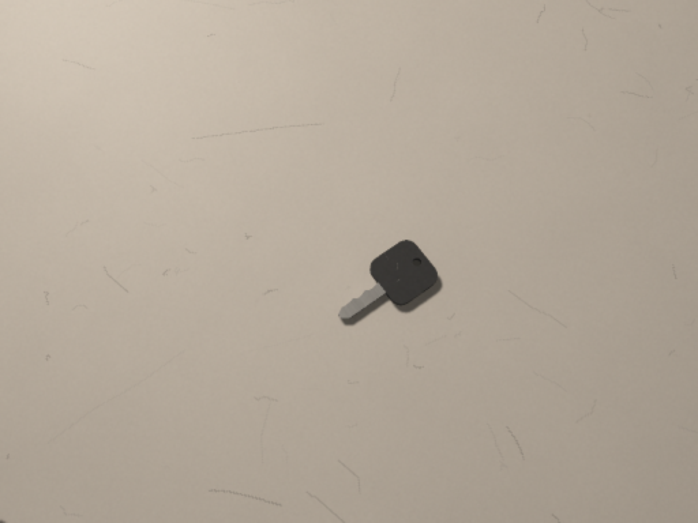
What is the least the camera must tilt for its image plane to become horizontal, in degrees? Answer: 20 deg.
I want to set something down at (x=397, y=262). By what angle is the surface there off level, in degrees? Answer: 0 deg.
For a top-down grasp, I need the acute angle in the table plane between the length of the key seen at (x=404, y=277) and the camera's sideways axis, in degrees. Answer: 36 deg.
